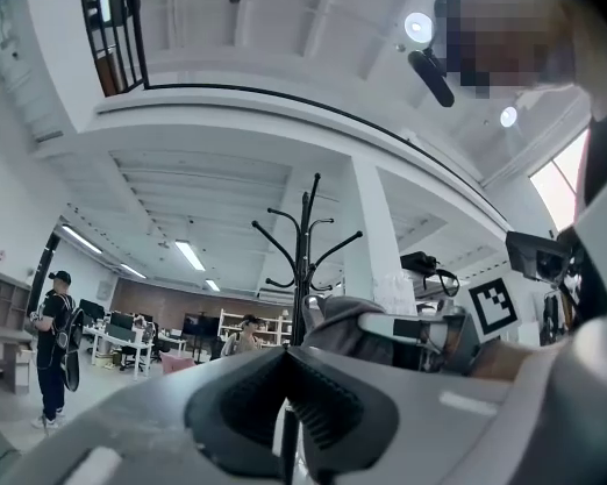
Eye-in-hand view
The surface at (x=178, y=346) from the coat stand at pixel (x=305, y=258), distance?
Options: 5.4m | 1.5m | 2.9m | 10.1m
5.4m
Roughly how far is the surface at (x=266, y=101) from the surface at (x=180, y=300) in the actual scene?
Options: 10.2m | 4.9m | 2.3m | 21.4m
4.9m
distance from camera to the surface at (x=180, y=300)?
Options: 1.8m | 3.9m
3.9m
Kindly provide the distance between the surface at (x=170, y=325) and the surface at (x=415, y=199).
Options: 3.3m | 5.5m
5.5m
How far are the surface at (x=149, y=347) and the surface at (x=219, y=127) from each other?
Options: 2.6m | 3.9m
3.9m
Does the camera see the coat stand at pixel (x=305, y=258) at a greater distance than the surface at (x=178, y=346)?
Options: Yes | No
No
